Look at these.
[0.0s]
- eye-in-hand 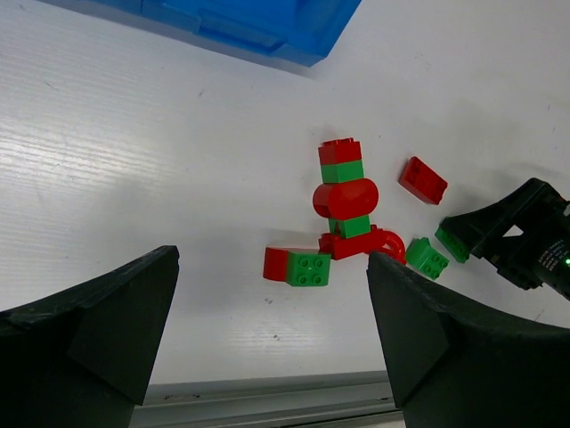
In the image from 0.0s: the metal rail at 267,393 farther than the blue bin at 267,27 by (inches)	3.9
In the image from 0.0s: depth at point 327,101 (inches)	14.7
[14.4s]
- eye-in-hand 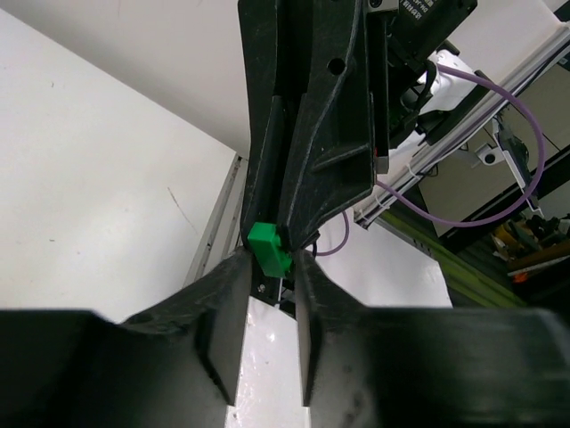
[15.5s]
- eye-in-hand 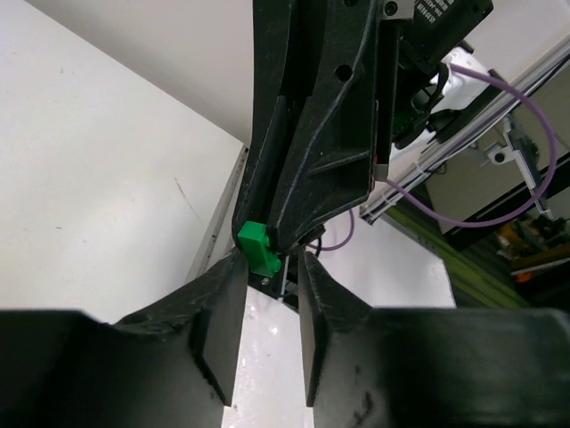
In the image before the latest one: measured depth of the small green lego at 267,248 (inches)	4.9
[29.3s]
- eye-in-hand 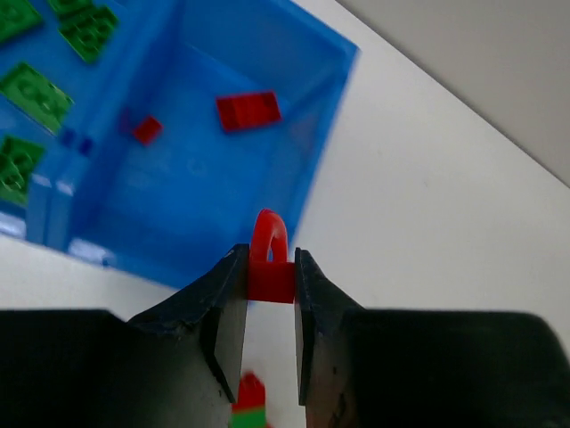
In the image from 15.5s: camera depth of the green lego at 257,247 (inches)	5.1
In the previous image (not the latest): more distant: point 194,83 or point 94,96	point 194,83
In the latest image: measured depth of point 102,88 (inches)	8.4
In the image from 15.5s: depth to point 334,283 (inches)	4.1
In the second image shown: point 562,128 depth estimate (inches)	114.1
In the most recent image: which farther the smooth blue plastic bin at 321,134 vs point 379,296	point 379,296
